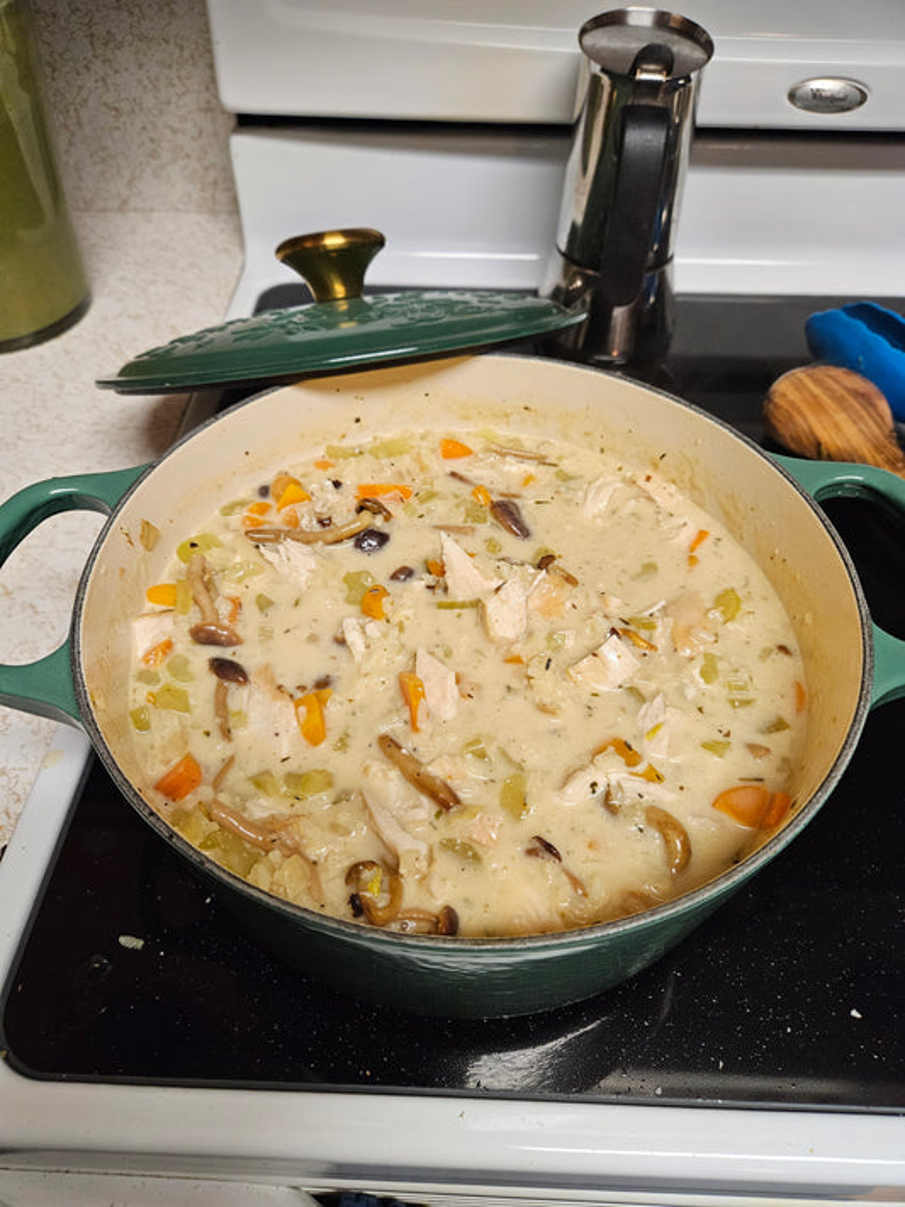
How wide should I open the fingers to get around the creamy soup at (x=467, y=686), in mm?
about 285 mm
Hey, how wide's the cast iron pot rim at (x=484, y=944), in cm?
about 24.7 cm
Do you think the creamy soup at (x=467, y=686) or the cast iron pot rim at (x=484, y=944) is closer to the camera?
the cast iron pot rim
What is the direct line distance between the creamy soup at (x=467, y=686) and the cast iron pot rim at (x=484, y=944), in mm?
about 168 mm
